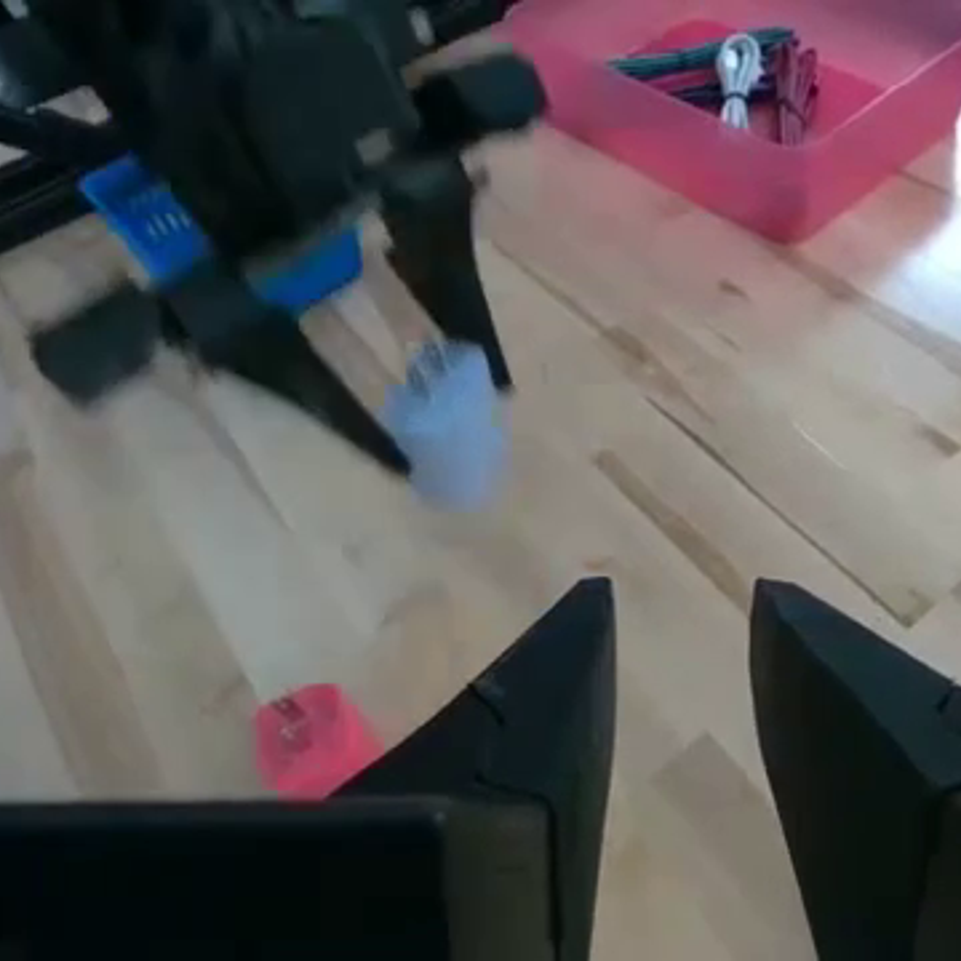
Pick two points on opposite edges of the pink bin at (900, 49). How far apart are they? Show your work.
Physical size ~ 25.3 cm
Edge pixels: (551, 121), (954, 121)
Size in the image = 954 - 551 = 403 px
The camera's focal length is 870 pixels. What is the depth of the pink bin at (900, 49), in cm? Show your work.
Depth = focal length * physical size / size in the image = 870 * 25.3 / 403 = 54.6 cm
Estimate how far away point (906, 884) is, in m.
0.066
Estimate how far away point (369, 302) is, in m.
0.501
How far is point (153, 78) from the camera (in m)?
0.218
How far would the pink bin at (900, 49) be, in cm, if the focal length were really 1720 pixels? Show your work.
Depth = focal length * physical size / size in the image = 1720 * 25.3 / 403 = 108.0 cm
